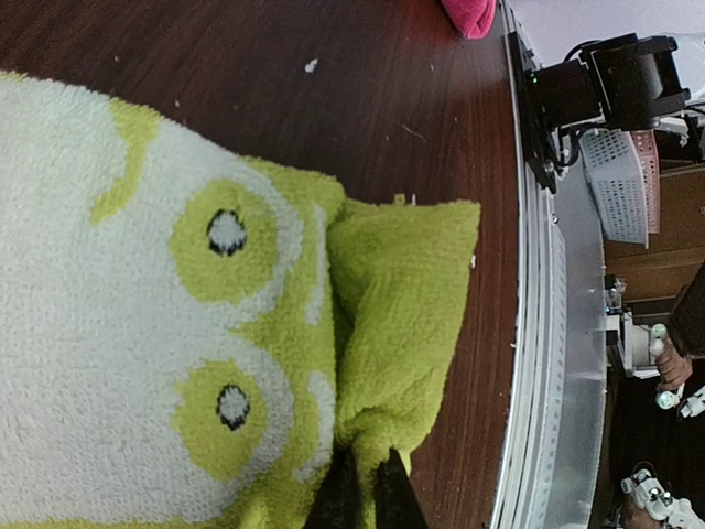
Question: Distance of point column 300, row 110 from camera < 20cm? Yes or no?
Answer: Yes.

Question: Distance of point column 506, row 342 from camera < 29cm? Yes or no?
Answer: Yes.

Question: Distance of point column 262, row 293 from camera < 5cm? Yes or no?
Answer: No.

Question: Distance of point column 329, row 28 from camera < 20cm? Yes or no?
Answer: Yes.

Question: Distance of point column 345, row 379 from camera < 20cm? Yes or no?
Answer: Yes.

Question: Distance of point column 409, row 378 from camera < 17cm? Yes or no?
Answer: Yes.

